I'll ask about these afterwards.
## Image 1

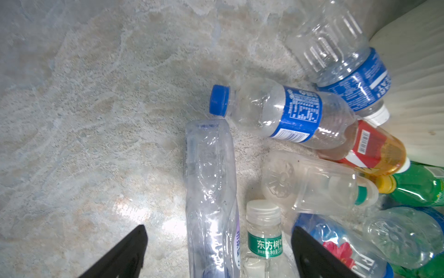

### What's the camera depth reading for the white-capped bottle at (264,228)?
178 millimeters

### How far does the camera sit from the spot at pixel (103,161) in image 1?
168 millimeters

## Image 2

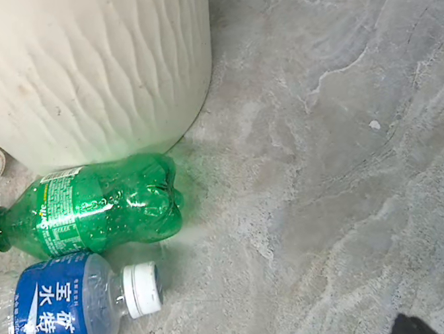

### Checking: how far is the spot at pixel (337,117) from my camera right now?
392 millimeters

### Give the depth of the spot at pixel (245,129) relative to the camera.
395 millimeters

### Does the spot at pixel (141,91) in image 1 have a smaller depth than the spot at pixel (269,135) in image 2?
yes

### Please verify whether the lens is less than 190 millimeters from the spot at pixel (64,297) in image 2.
no

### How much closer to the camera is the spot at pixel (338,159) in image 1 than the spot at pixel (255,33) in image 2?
245 millimeters

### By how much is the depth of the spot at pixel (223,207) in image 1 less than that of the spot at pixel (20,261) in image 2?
217 millimeters

